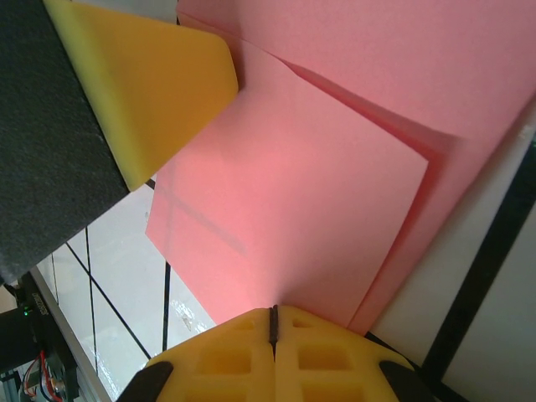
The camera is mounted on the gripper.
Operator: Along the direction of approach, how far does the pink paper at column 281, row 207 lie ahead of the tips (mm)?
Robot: About 9 mm
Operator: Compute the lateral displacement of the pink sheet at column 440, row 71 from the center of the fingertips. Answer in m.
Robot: Right: 0.027 m
